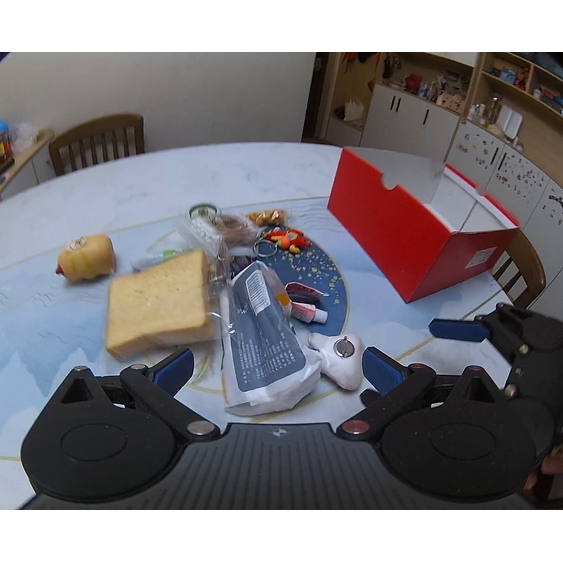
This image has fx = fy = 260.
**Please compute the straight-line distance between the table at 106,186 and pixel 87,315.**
31.3 cm

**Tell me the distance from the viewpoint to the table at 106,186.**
40.1 cm

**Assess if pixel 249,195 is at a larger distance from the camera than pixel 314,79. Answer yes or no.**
no

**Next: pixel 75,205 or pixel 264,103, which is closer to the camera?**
pixel 75,205

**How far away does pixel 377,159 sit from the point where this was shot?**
36.9 cm

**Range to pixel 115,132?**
82.7 cm

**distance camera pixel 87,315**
22.5 cm

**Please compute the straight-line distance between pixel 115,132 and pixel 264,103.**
73.3 cm

